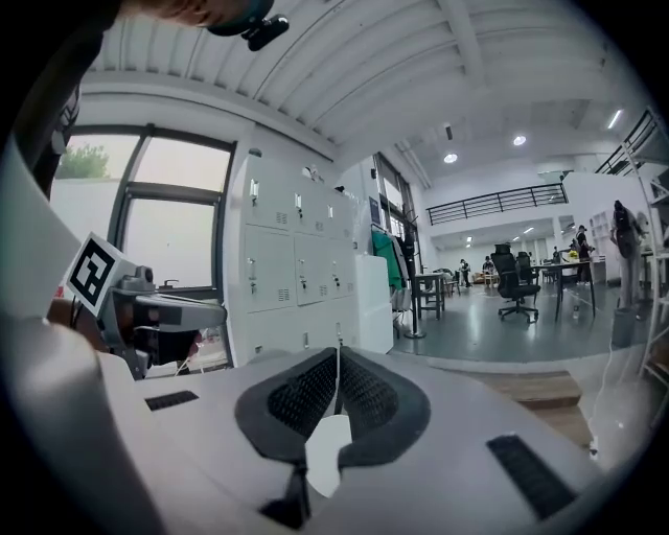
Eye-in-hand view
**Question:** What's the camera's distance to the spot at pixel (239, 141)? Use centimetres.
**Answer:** 120.8cm

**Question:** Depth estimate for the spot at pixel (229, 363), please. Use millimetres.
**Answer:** 1144mm

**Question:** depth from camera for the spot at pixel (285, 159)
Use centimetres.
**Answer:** 145.7cm

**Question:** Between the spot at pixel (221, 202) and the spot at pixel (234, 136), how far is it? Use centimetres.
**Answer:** 76.9cm

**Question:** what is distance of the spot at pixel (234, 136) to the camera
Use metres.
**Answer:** 1.185m

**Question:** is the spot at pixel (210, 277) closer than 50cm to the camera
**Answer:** no

